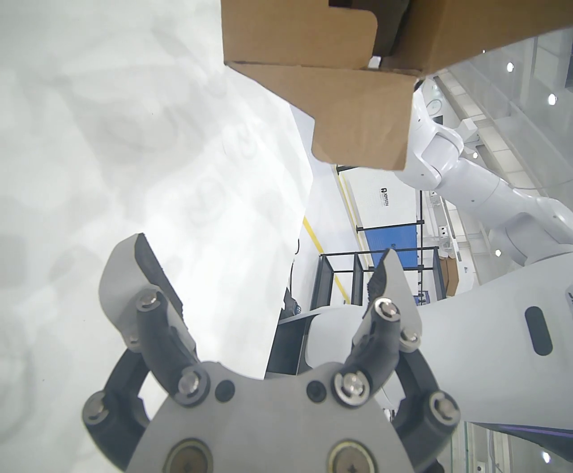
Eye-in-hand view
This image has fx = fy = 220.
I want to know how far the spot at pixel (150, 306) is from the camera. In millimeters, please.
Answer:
Somewhere near 79 millimeters.
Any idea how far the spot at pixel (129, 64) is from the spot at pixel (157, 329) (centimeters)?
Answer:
About 27.3 centimeters.
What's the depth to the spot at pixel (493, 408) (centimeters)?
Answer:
Close to 27.2 centimeters.
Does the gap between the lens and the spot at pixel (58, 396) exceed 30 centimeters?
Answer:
no
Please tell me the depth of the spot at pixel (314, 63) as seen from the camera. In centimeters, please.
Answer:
The spot at pixel (314, 63) sits about 8.1 centimeters away.
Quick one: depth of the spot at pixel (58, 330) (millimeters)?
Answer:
Depth: 146 millimeters.
